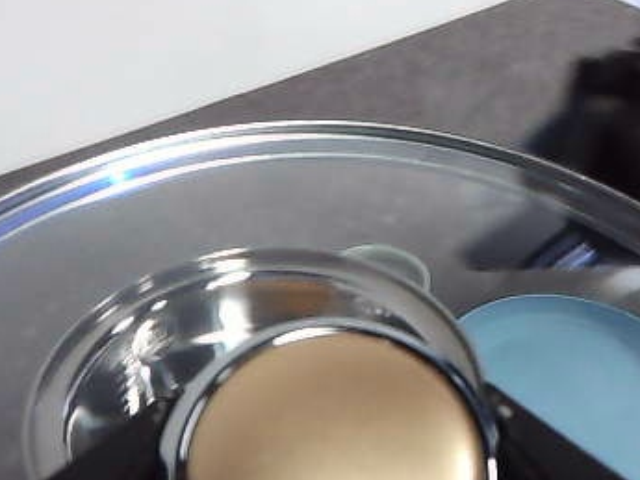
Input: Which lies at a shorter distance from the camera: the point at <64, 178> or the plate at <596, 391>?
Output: point at <64, 178>
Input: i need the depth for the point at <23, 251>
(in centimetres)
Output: 22
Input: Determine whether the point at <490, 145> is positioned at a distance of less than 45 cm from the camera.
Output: Yes
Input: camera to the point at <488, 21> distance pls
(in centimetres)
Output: 114
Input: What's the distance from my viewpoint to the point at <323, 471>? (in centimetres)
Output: 10
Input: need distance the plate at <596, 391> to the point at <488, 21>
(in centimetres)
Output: 67
